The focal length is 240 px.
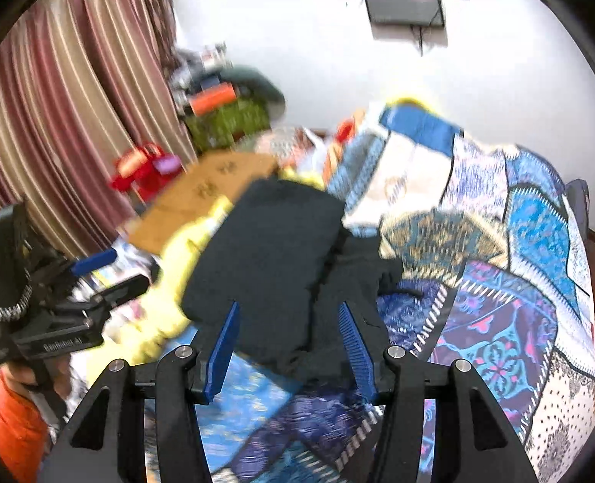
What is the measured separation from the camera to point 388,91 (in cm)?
103.3

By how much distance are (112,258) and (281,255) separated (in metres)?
0.183

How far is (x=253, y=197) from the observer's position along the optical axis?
322 millimetres

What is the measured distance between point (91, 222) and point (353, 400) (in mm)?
1711

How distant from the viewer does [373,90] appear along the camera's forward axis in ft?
3.518

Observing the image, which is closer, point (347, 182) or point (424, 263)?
point (424, 263)

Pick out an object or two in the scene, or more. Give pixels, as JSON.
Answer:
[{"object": "striped curtain", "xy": [64, 122]}, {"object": "bed", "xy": [524, 264]}]

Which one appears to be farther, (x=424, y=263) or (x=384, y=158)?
(x=384, y=158)

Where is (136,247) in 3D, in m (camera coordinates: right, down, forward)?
(-0.439, 0.013, 0.537)

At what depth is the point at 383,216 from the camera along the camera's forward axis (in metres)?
0.394

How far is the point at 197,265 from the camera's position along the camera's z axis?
25.6 cm

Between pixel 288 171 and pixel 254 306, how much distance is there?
0.400 meters

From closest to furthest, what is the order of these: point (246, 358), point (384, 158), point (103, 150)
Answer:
point (246, 358), point (384, 158), point (103, 150)

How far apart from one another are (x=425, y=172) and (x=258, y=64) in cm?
138.3

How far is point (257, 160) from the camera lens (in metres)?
0.748

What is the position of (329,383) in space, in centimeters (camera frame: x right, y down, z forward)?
(3.6, 15.0, 21.5)

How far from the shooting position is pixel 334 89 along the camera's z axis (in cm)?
117.0

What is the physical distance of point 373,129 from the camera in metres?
0.471
